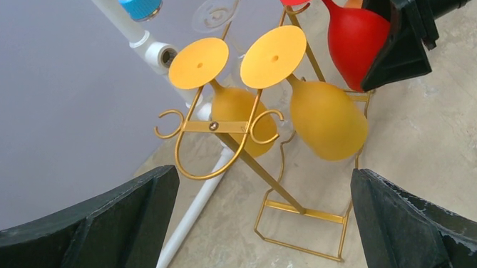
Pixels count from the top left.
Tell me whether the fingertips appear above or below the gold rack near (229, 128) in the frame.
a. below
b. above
a
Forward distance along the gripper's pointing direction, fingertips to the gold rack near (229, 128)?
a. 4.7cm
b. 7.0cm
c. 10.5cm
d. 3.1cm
c
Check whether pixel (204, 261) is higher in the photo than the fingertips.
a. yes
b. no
b
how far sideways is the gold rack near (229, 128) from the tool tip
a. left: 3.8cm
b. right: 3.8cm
a
